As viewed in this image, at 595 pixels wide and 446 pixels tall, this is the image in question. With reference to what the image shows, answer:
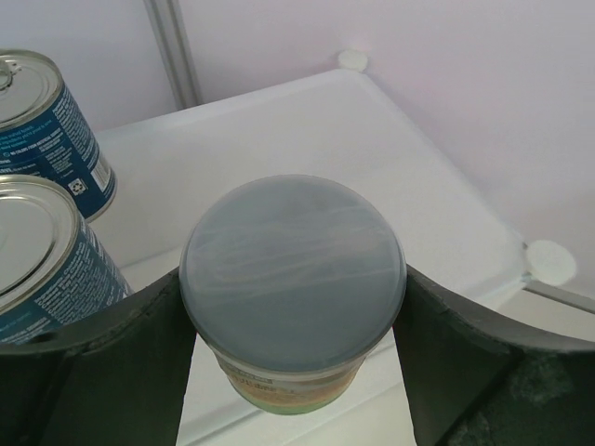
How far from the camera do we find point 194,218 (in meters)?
0.311

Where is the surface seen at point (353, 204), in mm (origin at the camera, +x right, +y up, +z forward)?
(19, 7, 127)

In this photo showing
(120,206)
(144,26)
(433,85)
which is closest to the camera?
(120,206)

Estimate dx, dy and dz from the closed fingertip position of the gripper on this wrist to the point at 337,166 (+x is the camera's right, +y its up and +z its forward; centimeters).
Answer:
(3.8, 7.2, 19.2)

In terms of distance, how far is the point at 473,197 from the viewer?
0.315m

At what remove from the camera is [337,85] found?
410 millimetres

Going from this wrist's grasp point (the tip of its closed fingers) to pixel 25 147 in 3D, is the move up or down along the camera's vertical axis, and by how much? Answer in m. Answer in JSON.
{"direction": "up", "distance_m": 0.068}

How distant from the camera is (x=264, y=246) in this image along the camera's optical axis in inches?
4.67

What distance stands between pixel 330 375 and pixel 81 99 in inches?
20.76

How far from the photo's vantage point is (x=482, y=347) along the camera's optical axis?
0.071 metres

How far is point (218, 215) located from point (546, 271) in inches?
10.15

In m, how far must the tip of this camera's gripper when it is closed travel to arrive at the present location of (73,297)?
0.112

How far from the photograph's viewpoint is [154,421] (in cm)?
9.6

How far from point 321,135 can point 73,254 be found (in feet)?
0.845

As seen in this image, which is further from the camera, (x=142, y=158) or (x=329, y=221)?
(x=142, y=158)

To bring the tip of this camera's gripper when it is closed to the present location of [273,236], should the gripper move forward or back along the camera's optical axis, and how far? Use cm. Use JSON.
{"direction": "back", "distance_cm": 2.9}

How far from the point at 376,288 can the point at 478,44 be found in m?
0.373

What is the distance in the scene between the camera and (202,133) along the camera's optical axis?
0.370 meters

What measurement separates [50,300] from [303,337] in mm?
127

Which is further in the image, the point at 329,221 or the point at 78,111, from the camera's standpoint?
the point at 78,111

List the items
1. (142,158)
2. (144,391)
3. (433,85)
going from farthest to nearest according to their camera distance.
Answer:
(433,85) → (142,158) → (144,391)

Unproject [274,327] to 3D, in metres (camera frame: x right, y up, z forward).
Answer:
(-0.008, -0.031, 0.107)

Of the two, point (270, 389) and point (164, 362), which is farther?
point (270, 389)

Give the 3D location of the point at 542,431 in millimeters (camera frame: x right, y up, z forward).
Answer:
(40, -34, 59)

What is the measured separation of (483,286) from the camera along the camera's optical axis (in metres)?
0.266

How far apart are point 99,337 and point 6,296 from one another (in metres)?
0.110

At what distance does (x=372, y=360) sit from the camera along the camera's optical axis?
243 mm
